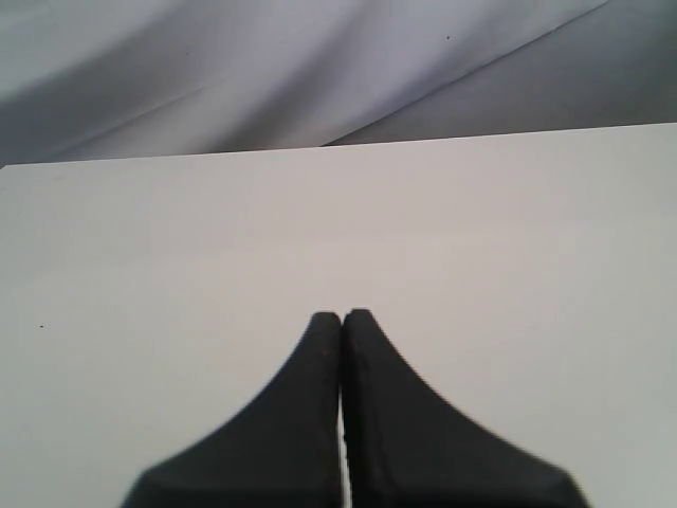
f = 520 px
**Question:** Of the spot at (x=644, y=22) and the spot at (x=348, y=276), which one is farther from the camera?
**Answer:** The spot at (x=644, y=22) is further away.

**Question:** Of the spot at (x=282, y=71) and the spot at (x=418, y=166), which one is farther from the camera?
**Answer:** The spot at (x=282, y=71) is further away.

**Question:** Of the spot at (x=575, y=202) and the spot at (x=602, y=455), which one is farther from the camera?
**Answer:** The spot at (x=575, y=202) is further away.

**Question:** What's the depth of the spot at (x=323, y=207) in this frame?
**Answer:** 56.2 cm from the camera.

